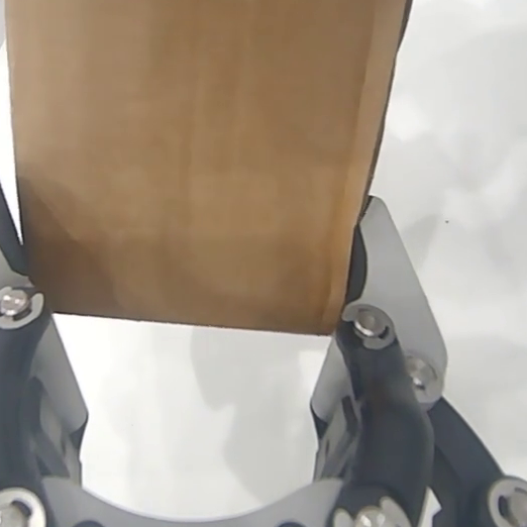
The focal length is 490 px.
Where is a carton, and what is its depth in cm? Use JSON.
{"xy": [200, 138], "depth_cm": 10.6}
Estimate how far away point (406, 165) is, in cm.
21.4
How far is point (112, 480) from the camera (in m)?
0.206
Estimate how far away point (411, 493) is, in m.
0.066
